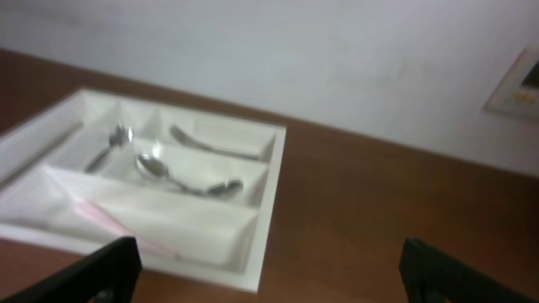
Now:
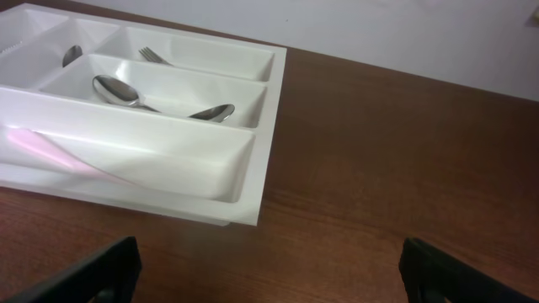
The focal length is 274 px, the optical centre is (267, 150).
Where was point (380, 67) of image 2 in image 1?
[367, 136]
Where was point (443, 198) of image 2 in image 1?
hidden
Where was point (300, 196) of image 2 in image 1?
[291, 261]
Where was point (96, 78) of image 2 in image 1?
[138, 156]
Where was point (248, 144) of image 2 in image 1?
[252, 222]
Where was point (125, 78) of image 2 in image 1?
[159, 156]
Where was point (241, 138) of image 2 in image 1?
[247, 216]
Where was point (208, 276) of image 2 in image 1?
out of view
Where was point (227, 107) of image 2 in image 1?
[237, 185]
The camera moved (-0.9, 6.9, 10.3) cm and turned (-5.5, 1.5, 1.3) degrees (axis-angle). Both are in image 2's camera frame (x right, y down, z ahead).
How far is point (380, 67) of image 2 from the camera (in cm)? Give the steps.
Match in image 1: (367, 136)
Lens distortion: small
With the camera's turn undone = (367, 136) rotated by (5.5, -1.5, -1.3) degrees = (359, 107)
Shift in y = 107 - 67 = 40 px
Pixels from centre = 107 - 150 = -43 px
Depth = (focal length * move down - pixels from centre * move ahead) / shift = (274 * 6.9 - (-43) * 10.3) / 40 = (1890.6 - (-442.9)) / 40 = 2333.5 / 40 = 58.3 cm
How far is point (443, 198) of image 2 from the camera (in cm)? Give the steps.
Match in image 1: hidden, so can't triangulate
Depth ~ 32.0 cm
